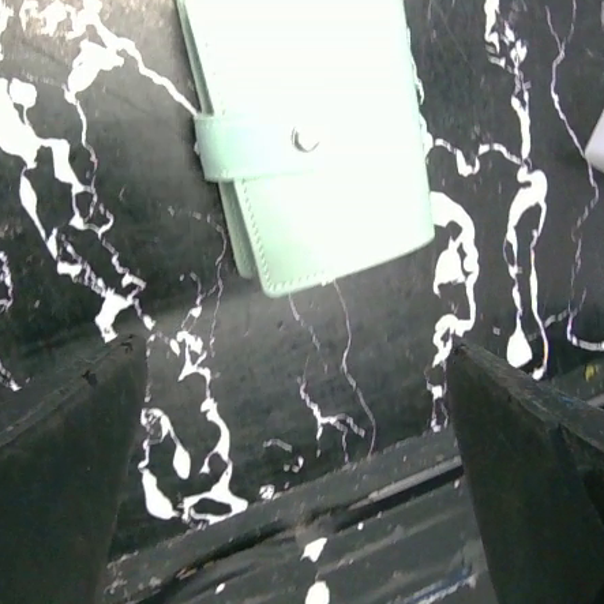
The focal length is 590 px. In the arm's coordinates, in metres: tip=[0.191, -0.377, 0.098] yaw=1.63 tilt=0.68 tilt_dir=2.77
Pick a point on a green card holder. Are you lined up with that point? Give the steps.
Green card holder: pixel (308, 128)
Spot straight below the gripper: (225, 274)
Offset right in the picture ≈ 0.023 m
Offset up in the picture ≈ 0.055 m
Picture right, in the arm's axes = (cos(yaw), sin(yaw)) = (cos(1.63), sin(1.63)) = (-0.059, 0.998)
Picture up, in the arm's axes = (-sin(yaw), cos(yaw)) = (-0.998, -0.059)
Move = offset right · picture right + offset up · picture up = 0.023 · (-0.059, 0.998) + 0.055 · (-0.998, -0.059) = (-0.056, 0.020) m
Target = tip + move = (0.191, -0.377) + (-0.056, 0.020) = (0.135, -0.357) m
Distance to move = √((-0.056)² + 0.020²) = 0.059 m
Lined up (within 0.02 m)? 0.059 ≥ 0.02, so no
